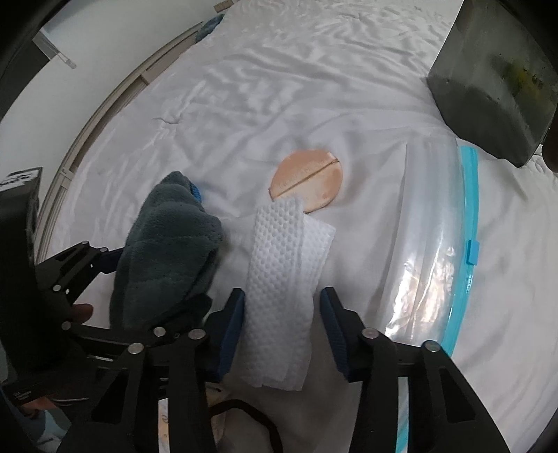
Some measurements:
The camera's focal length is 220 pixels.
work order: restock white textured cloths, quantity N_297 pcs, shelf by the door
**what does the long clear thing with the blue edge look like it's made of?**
clear plastic

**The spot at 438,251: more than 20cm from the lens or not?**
nope

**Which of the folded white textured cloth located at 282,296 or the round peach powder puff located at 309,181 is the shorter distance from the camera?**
the folded white textured cloth

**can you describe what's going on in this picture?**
black gripper parts reach in from the bottom and left over a wrinkled white sheet. a folded white textured cloth, a round peach disc, a rolled grey cloth and a clear plastic pouch with a blue edge are spread out on it. a grey object sits in the top right corner.

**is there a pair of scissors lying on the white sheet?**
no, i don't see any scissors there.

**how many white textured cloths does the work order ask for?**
N_297 pcs

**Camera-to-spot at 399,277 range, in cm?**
10.5cm

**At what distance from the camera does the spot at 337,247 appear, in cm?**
12.6cm

